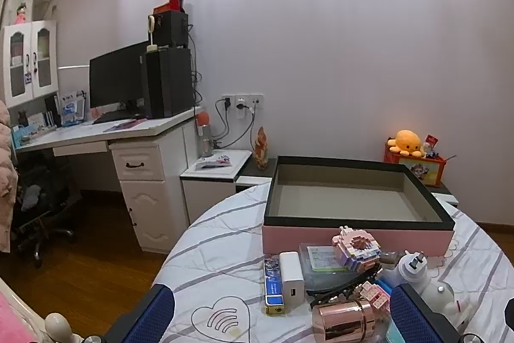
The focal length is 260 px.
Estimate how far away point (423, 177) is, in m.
1.281
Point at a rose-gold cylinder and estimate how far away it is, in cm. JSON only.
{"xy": [348, 322], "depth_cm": 21.9}
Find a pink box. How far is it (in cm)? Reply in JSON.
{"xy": [315, 196], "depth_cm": 49.7}
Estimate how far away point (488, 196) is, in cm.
147.1
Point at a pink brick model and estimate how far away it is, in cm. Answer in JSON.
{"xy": [357, 252], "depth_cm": 28.5}
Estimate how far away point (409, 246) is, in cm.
34.4
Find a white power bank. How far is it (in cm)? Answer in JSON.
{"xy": [289, 261], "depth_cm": 29.8}
